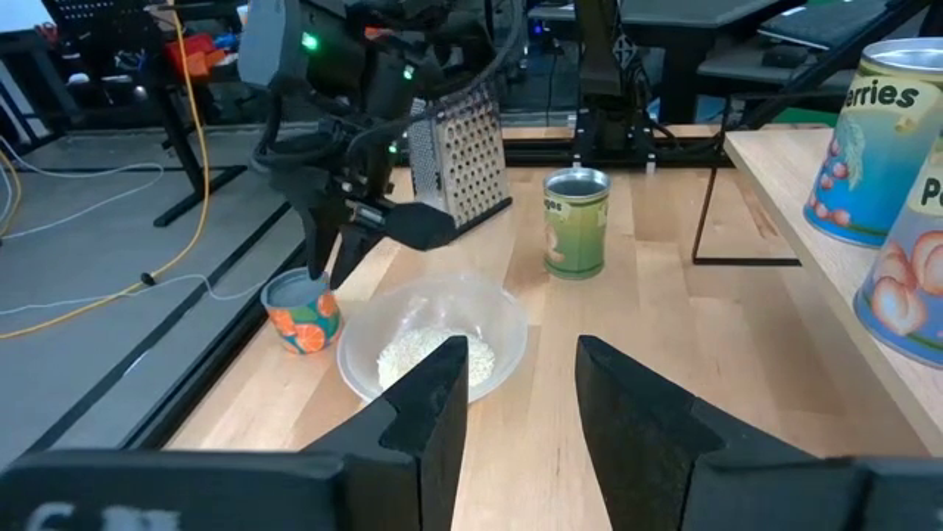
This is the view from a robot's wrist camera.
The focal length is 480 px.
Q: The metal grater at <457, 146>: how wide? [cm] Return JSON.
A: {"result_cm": 12}
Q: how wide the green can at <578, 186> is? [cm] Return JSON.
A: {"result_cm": 6}
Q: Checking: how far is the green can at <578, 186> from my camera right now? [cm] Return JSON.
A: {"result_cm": 49}
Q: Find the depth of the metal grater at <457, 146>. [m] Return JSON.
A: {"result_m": 0.56}
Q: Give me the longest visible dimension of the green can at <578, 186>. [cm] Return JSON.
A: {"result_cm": 11}
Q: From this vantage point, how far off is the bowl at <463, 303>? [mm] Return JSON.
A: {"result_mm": 453}
